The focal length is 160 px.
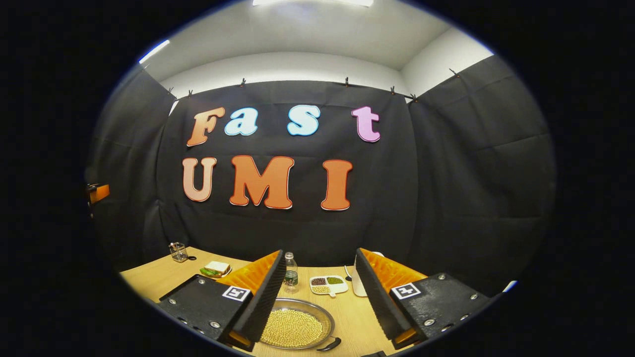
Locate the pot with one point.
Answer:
[297,325]

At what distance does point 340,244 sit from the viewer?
2.542 ft

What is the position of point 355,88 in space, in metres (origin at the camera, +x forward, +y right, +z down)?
(0.899, 0.261, -0.745)

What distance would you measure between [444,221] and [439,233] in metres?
0.08

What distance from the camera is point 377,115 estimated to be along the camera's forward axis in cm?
87.4

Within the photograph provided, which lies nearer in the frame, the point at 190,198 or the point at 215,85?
the point at 190,198

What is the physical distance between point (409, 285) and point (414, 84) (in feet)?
7.56

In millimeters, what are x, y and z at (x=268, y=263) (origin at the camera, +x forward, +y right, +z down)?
(115, -43, 79)

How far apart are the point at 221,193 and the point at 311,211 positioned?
1.648 ft

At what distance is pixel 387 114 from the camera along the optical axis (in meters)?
0.89

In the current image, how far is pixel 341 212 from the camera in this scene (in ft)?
2.57

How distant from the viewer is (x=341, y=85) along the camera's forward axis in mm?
891

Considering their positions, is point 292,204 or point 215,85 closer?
point 292,204

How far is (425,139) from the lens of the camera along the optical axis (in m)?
0.82

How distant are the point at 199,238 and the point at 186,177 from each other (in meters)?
0.43

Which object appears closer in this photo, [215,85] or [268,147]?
[268,147]

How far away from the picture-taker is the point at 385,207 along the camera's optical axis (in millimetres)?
806

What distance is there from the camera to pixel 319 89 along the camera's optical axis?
869mm
